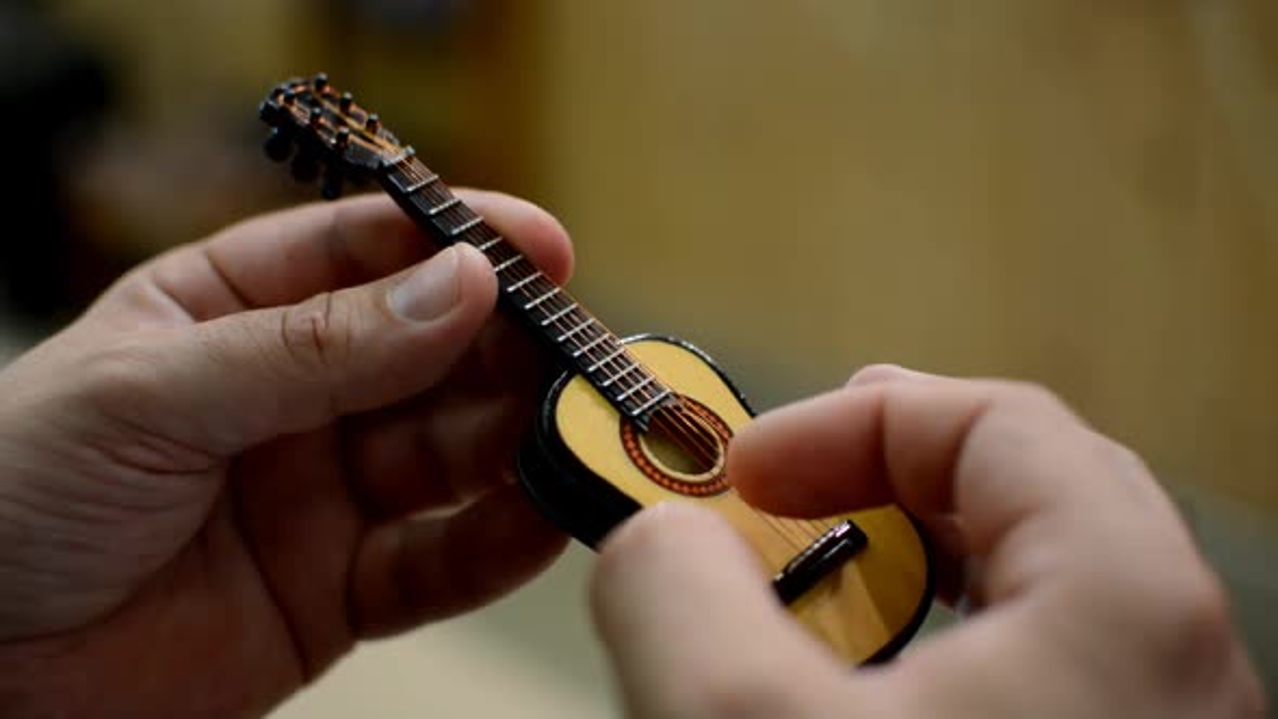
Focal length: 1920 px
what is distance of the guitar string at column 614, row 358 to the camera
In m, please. approximately 0.327 m
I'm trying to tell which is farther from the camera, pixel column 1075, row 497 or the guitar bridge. the guitar bridge
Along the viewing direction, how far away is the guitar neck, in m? approximately 0.337 m
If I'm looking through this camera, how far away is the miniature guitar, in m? approximately 0.316 m
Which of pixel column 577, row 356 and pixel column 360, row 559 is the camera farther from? pixel column 360, row 559
